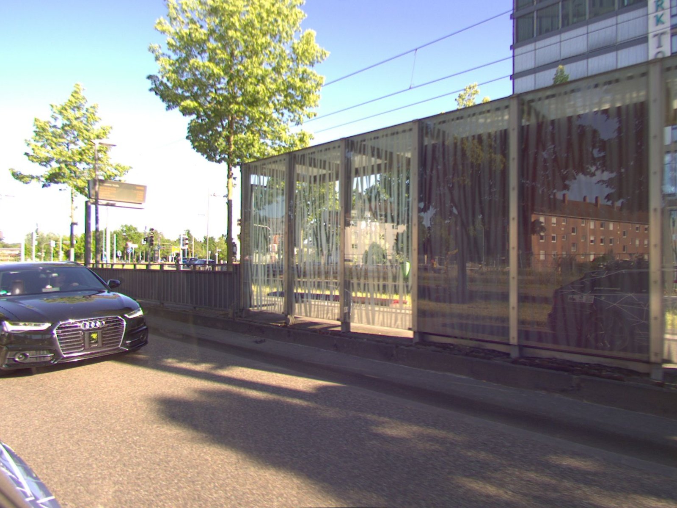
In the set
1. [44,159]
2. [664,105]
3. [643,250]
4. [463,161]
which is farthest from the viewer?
[44,159]

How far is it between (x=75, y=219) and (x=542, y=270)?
16343 millimetres

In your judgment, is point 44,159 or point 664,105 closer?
point 664,105

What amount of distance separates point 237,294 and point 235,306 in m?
0.21

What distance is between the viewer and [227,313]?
8.21 m

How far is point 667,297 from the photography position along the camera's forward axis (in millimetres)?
3480

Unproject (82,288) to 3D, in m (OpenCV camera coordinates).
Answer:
(-4.45, 0.58, 7.43)

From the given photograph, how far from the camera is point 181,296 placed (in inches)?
353

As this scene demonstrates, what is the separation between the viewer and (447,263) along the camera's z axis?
16.3ft

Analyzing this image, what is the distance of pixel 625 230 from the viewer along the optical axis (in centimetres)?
379

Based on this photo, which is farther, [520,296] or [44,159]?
[44,159]

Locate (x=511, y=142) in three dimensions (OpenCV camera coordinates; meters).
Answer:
(1.85, -1.16, 4.45)

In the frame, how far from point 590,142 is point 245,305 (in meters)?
5.69

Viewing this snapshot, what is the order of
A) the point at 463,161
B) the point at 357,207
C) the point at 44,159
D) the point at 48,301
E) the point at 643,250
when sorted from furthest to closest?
the point at 44,159 > the point at 48,301 > the point at 357,207 > the point at 463,161 > the point at 643,250

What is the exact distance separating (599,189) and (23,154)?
1778 centimetres

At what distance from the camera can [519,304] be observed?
14.1 ft

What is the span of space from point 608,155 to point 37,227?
104ft

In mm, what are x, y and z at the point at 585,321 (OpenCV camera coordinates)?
(2383, 636, 4033)

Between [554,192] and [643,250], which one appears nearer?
[643,250]

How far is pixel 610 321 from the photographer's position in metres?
3.89

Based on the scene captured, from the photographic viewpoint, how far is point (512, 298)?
14.4 feet

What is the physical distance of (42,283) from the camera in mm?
8189

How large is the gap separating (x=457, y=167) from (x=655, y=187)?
193 centimetres
